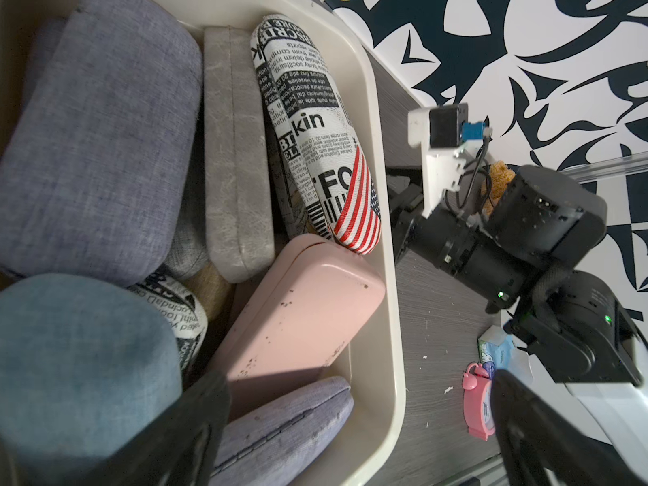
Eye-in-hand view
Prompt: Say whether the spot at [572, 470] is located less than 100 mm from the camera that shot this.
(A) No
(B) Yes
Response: (B) Yes

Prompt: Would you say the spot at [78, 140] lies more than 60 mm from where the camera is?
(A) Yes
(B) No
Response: (A) Yes

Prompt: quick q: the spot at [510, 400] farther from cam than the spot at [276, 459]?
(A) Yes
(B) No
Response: (B) No

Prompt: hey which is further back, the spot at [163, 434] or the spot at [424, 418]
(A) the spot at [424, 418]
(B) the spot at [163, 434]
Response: (A) the spot at [424, 418]

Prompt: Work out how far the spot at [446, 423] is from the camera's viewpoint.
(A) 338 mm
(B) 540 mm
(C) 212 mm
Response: (B) 540 mm

